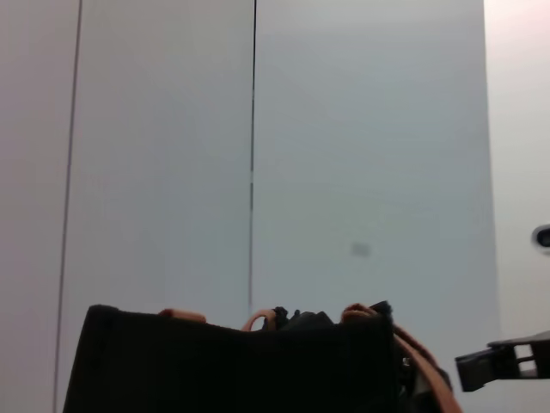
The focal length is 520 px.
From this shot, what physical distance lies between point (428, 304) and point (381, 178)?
0.21m

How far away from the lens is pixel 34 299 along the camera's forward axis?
591 millimetres

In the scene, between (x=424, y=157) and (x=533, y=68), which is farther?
(x=533, y=68)

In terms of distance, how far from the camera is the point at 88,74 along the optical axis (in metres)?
0.66

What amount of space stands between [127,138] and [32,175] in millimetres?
154

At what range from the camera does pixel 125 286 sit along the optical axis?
2.262 feet

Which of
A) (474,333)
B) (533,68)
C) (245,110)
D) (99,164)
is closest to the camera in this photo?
(99,164)

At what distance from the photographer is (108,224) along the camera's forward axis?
66.7 centimetres

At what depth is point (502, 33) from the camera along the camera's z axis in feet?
6.24

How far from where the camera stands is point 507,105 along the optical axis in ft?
6.13

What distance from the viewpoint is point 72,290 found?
24.82 inches

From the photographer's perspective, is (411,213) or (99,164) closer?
(99,164)

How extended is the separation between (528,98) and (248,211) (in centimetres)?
136.8

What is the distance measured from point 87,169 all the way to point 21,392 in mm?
264

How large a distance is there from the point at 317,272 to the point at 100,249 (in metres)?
0.38

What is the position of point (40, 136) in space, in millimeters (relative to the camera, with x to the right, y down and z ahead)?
(-255, -81, 591)

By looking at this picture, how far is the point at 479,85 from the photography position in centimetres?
83.5

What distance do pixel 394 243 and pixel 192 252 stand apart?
1.064ft

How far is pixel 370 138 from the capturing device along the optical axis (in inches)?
34.79

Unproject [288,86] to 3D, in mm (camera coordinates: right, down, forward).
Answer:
(35, -221, 948)

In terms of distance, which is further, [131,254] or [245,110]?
[245,110]

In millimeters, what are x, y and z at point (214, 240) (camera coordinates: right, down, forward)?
(-89, 52, 854)

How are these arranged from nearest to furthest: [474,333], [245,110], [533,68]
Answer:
1. [474,333]
2. [245,110]
3. [533,68]
